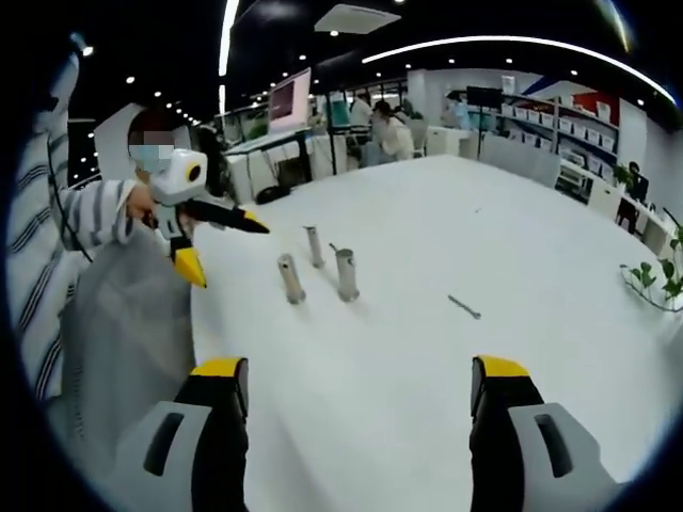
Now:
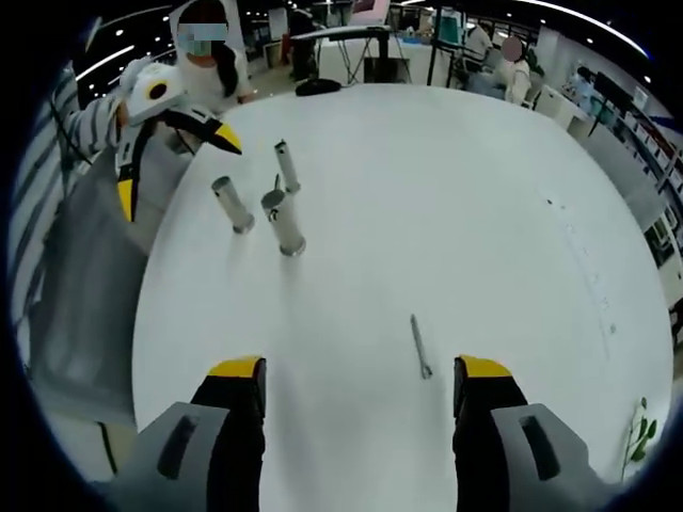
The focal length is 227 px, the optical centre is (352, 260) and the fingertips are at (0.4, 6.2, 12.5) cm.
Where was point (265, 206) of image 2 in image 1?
[340, 259]
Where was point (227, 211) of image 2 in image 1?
[288, 284]
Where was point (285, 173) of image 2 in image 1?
[314, 250]
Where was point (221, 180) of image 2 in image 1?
[286, 255]
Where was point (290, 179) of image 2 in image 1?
[317, 256]
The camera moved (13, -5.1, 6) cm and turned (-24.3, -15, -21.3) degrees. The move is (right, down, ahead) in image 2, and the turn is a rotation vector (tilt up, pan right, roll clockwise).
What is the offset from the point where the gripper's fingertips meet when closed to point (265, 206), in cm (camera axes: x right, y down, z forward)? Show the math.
Match in image 1: (340, 259)
Lens distortion: small
With the camera's turn undone = (340, 259) rotated by (24.3, 15, 21.3) degrees = (422, 164)
Disparity in x = 422 - 265 = 157 px
Pixels from centre = 422 - 352 = 70 px
Depth = (focal length × move right - pixels from centre × move ahead) / disparity = (227 × 13 - 70 × 6) / 157 = (2951 - 420) / 157 = 2531 / 157 = 16.1 cm
Right of the camera ≈ -6.7 cm
Down from the camera ≈ -4.2 cm
From the fingertips = (right, down, depth) - fingertips = (-6.7, -4.2, 16.1) - (0.4, 6.2, 12.5) = (-7.1, -10.4, 3.6) cm
Is that point where the fingertips would close? no
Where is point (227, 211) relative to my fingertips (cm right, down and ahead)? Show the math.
Match in image 1: (288, 284)
Lens distortion: too large to triangulate
Estimated depth ≈ 19.3 cm
Right of the camera ≈ -12.1 cm
Down from the camera ≈ -4.8 cm
From the fingertips = (right, down, depth) - fingertips = (-12.1, -4.8, 19.3) - (0.4, 6.2, 12.5) = (-12.5, -11.0, 6.8) cm
Is that point where the fingertips would close? no
